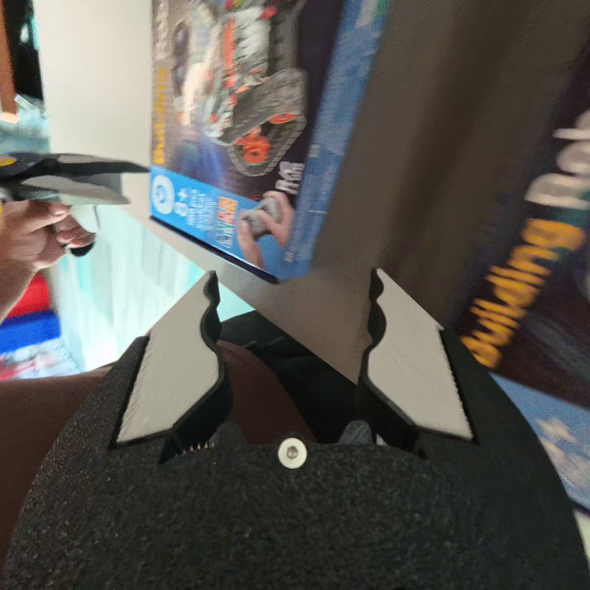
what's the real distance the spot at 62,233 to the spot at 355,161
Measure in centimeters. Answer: Estimated: 37.1 centimeters.
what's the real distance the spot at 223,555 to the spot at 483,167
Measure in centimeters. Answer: Estimated: 23.9 centimeters.
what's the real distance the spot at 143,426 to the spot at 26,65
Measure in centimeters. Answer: Estimated: 116.3 centimeters.
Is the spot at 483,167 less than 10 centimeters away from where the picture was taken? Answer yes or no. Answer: no
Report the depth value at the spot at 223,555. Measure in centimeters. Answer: Depth: 3.9 centimeters.
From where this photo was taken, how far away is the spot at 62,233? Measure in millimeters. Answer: Looks like 321 millimeters.
